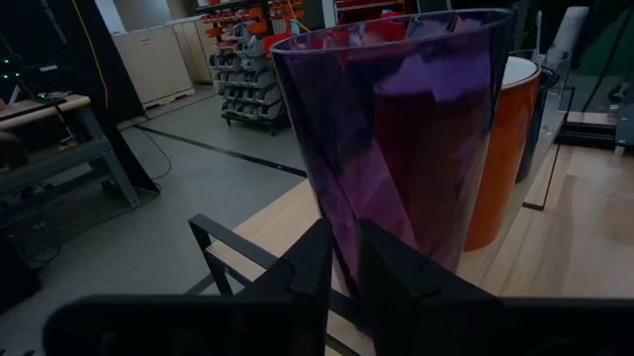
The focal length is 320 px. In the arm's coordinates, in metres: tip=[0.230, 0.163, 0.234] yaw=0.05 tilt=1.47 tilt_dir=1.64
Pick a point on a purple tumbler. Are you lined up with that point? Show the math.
Purple tumbler: at (397, 129)
Where the gripper would land if it went straight down: below the picture
Gap right in the picture ≈ 0.021 m
Gap up in the picture ≈ 0.010 m
Picture right, in the arm's axes = (cos(yaw), sin(yaw)) = (cos(0.05), sin(0.05)) = (0.999, 0.050)
Picture up, in the arm's axes = (-sin(yaw), cos(yaw)) = (-0.050, 0.999)
Move = gap right × picture right + gap up × picture up = 0.021 × (0.999, 0.050) + 0.010 × (-0.050, 0.999) = (0.020, 0.011) m
New position = tip + move = (0.230, 0.163) + (0.020, 0.011) = (0.250, 0.174) m
Distance to move = √(0.020² + 0.011²) = 0.023 m
Lined up (within 0.02 m)? 0.023 ≥ 0.02, so no
